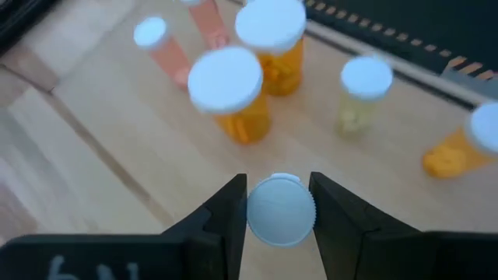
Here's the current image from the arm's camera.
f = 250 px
Which item is closer to the fingertips of the robot's gripper, the small white-capped bottle seen at 154,39 or the small pale bottle seen at 367,72?
small pale bottle

For moving the small pale bottle seen at 367,72 to the white cap seen at 281,202, state the direction in the image: up or down.
down

What is the depth of the small white-capped bottle seen at 154,39 relative to the white cap seen at 281,202, as seen from the camera: farther or closer?
farther

Pick the small pale bottle seen at 367,72 as your reference: is the white cap seen at 281,202 to the left or to the right in the frame?
left

